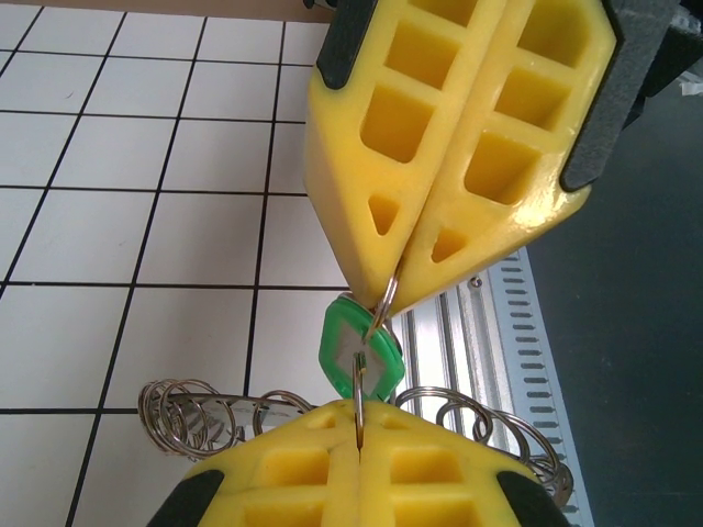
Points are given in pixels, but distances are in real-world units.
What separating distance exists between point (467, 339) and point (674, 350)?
174 millimetres

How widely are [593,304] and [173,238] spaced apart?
36.8cm

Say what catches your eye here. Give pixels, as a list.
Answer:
- keyring [193, 413]
- light-green key [354, 348]

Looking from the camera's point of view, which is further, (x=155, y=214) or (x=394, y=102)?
(x=155, y=214)

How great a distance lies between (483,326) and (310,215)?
0.180 metres

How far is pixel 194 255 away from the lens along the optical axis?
37.0 cm

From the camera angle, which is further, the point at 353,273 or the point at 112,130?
the point at 112,130

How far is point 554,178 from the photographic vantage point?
0.072 metres

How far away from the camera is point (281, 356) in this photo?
13.00 inches

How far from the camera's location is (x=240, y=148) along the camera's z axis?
438 mm

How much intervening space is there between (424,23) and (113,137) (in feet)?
1.476

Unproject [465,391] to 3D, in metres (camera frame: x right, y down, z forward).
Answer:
(0.087, 0.094, 0.326)

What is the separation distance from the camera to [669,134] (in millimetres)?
493

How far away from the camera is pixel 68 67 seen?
1.586ft

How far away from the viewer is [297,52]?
0.526m

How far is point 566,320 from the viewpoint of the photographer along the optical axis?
0.362 metres

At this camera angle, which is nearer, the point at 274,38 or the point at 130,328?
the point at 130,328

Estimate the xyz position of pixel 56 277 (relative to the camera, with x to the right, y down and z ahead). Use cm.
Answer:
(-23.9, 0.9, 35.1)
